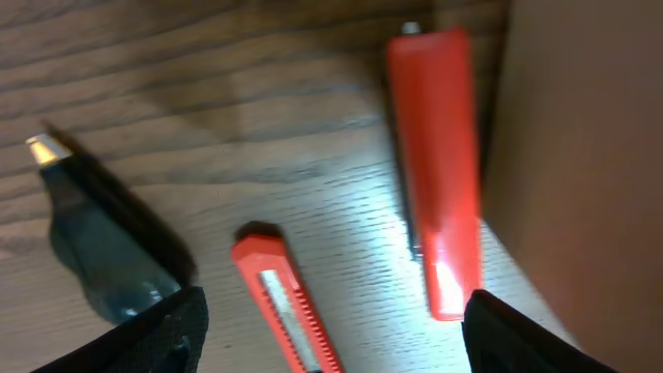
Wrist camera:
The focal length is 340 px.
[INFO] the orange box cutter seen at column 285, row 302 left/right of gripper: left
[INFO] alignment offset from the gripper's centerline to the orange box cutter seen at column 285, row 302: left 2.3 cm and down 5.1 cm
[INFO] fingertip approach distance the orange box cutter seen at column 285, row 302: 5.3 cm
